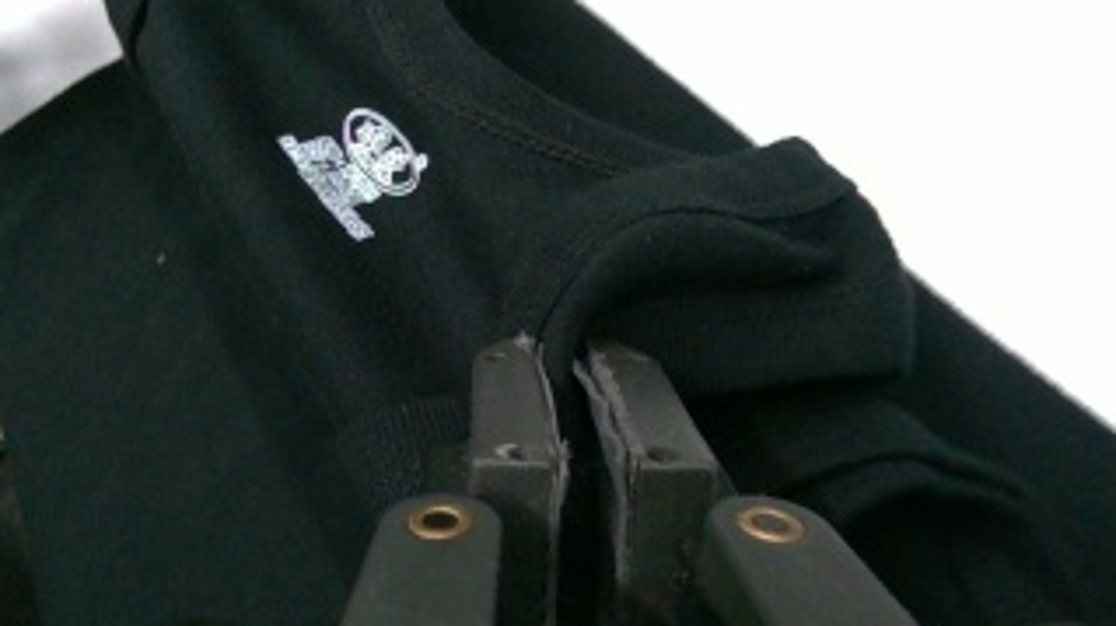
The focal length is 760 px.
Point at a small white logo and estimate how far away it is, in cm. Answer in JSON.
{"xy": [362, 173], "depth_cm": 14.7}
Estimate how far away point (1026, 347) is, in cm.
15.1
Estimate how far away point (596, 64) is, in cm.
21.3
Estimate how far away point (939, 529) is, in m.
0.10
